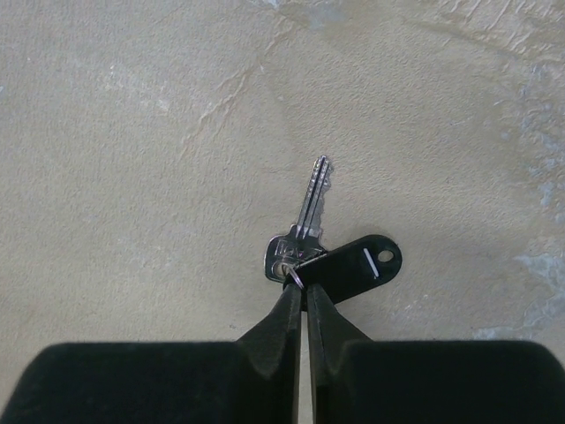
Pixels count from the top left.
What is the true 3D distance from the surface at (135, 175) to the surface at (205, 63)? Give it in inches.
2.0 in
What distance separates the surface at (210, 27) from the surface at (184, 72)? Give it in inches.
0.7 in
What's the distance from my viewpoint to the surface at (560, 369)? Give it in inches.
1.3 in
is the surface at (323, 261) closer than 10 in to the camera
yes
Depth of the surface at (184, 72) from the viewer? Give it in inches.
5.5 in
